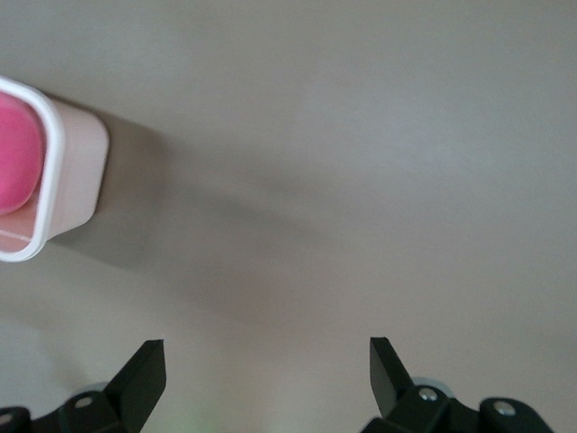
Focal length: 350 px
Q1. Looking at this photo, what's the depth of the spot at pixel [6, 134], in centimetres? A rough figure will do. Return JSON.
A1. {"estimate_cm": 50}

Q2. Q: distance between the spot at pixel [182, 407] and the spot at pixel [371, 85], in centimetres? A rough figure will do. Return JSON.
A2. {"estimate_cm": 65}

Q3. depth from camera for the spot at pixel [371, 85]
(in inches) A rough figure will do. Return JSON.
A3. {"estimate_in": 19}

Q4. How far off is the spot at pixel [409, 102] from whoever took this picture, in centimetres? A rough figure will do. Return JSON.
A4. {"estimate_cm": 49}

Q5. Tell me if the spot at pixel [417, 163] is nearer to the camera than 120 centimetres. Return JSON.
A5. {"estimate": true}

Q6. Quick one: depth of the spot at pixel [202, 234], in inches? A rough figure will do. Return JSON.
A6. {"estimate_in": 23}

